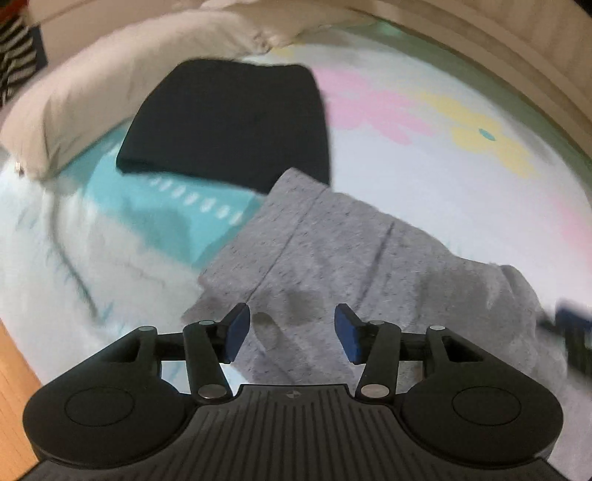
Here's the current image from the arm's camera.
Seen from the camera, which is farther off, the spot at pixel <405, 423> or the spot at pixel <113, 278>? spot at pixel <113, 278>
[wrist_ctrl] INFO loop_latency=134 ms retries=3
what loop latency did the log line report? It reported a loop latency of 134 ms.
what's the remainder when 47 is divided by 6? The remainder is 5.
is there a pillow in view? Yes, there's a beige one at the upper left.
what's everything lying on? A bed with a floral sheet
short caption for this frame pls Gripper over grey and black fabric
